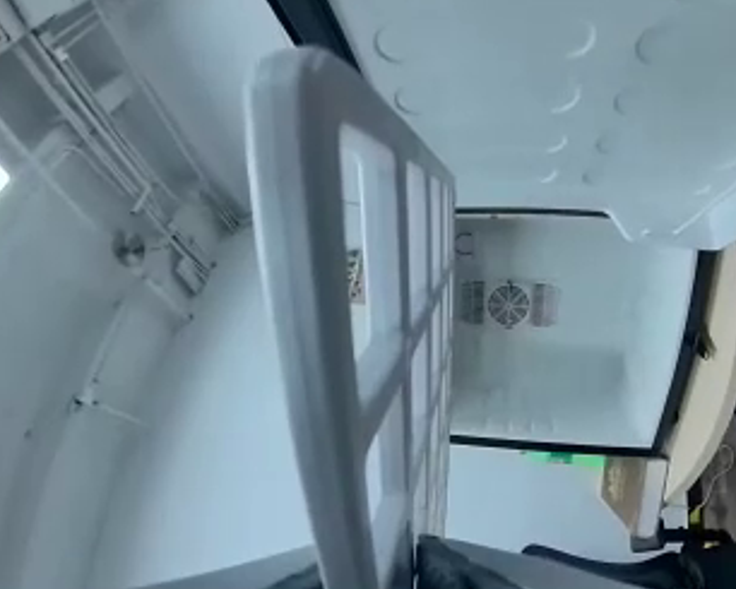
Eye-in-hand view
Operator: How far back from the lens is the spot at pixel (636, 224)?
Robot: 34.9 cm.
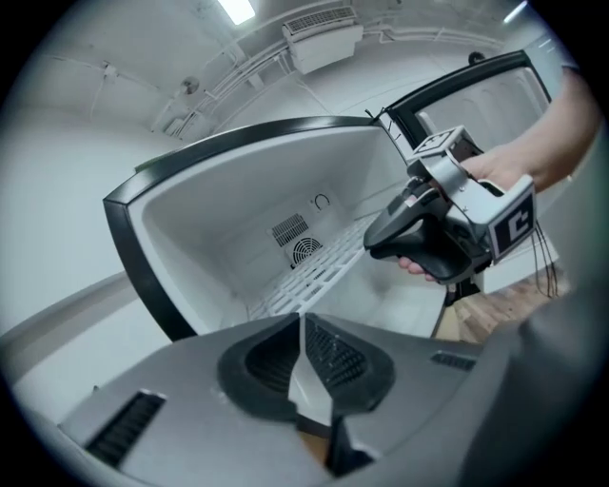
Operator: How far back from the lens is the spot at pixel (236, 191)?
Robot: 14.8 cm.
